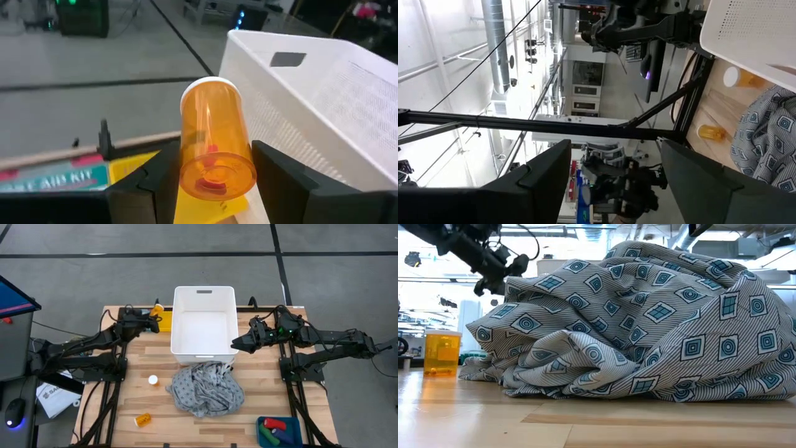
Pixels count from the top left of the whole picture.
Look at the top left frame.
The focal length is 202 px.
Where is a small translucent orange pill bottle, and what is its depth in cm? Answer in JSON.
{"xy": [213, 140], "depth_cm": 10.0}
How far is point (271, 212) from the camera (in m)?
0.082
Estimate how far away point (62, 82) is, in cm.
169.6
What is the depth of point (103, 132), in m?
0.320
